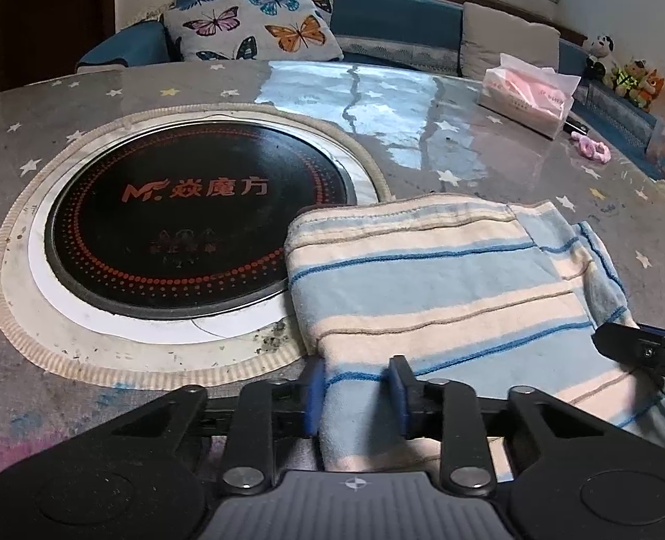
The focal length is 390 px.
camera range to the spot at <86, 388> = 15.4 cm
additional distance the spot at <403, 36> beyond the spot at <82, 291> = 141.2 cm
estimated depth of the spot at <531, 155> = 38.8 cm
far object the spot at <105, 0> vs the spot at <122, 406> = The spot at <105, 0>
the spot at <383, 49> observed depth = 163.6 cm
distance from the spot at <383, 49> to the spot at <86, 388> = 188.4 cm
